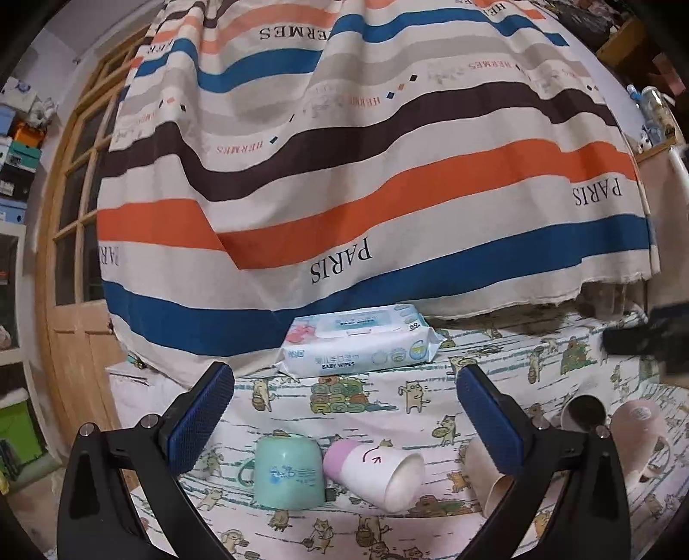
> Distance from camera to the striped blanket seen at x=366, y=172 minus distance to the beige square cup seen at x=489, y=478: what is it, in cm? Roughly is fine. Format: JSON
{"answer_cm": 22}
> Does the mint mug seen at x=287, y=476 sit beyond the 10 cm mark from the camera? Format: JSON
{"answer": true}
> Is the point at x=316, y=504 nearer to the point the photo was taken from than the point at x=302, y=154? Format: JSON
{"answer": true}
